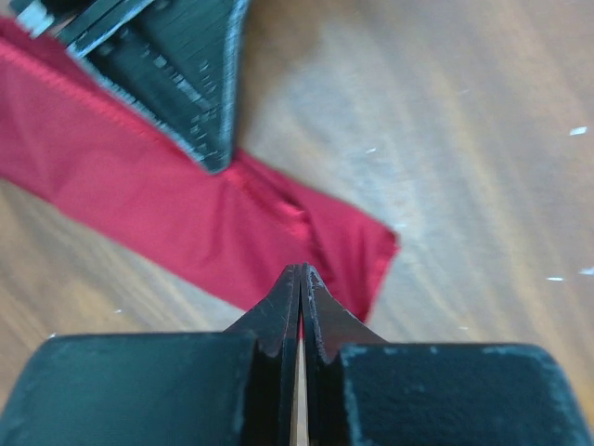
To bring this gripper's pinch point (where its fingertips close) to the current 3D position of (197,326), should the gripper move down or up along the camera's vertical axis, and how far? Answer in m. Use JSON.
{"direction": "down", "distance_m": 0.042}

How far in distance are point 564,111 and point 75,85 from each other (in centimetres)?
26.6

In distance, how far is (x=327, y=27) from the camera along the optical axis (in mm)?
191

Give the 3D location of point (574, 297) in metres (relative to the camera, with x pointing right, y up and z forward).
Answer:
(0.163, -0.042, 0.218)

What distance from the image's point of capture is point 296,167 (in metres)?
0.20

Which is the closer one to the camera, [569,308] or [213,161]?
[213,161]

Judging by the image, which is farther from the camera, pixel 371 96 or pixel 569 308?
pixel 569 308

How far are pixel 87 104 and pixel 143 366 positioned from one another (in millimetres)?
212

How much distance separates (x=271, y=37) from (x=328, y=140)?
0.202ft

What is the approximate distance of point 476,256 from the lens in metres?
0.21

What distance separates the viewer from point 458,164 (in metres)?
0.20

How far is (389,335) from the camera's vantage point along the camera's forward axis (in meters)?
0.22

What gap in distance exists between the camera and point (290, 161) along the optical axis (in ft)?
0.67

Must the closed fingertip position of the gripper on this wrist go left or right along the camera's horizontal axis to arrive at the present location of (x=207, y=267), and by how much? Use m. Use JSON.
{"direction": "left", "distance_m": 0.055}

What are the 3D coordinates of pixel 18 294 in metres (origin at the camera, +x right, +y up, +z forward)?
(-0.176, -0.040, 0.221)

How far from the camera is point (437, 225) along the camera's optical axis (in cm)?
21.1

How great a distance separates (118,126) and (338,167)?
0.12 metres

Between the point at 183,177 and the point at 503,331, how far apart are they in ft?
0.70

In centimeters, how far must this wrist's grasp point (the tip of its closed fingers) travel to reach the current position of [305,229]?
5.8

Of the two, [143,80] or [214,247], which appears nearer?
[143,80]

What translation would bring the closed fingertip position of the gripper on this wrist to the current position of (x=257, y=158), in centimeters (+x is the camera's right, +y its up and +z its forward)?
(-2.5, 5.7, 5.5)

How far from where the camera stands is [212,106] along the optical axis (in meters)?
0.17

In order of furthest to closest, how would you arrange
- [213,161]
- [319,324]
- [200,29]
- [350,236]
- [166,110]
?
[350,236]
[213,161]
[166,110]
[200,29]
[319,324]

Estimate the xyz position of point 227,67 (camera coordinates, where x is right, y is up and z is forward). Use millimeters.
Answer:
(-33, 69, 155)

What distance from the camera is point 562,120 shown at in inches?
7.82

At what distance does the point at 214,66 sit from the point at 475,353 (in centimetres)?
15.5

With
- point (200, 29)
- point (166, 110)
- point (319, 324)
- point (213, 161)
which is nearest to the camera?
point (319, 324)
